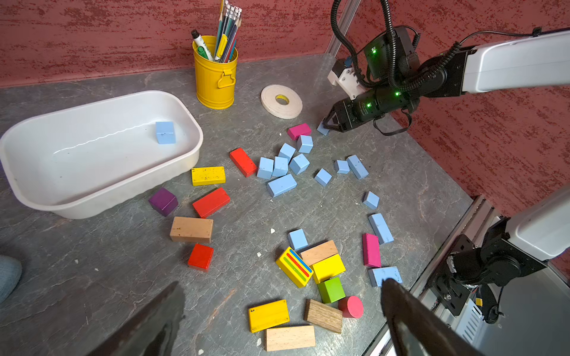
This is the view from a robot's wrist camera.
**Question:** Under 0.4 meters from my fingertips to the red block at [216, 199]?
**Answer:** yes

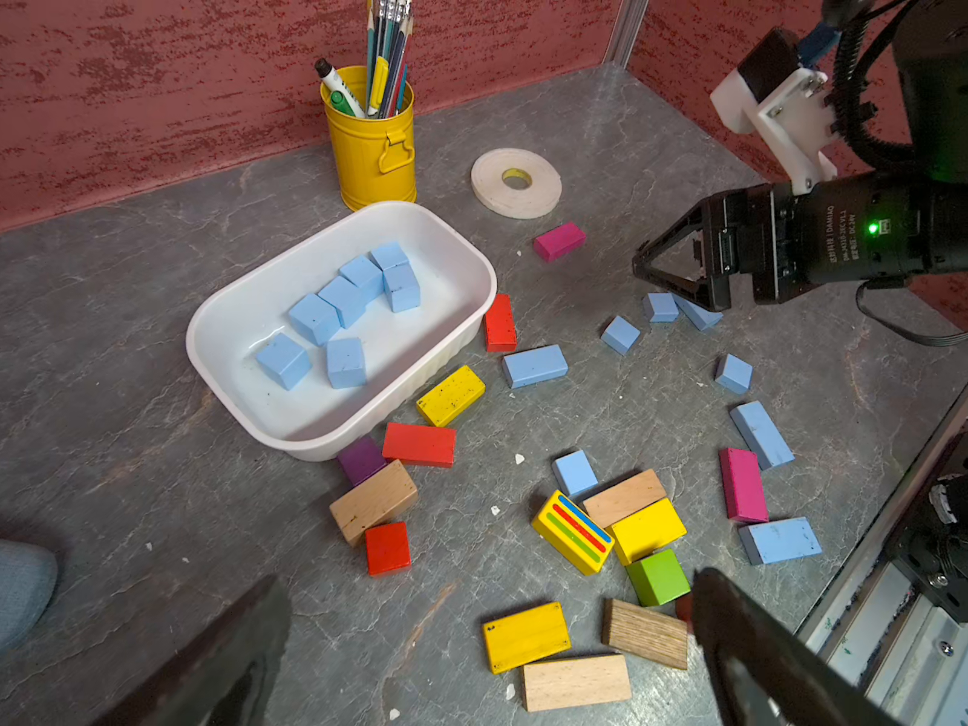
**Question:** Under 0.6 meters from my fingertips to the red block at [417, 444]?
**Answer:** yes

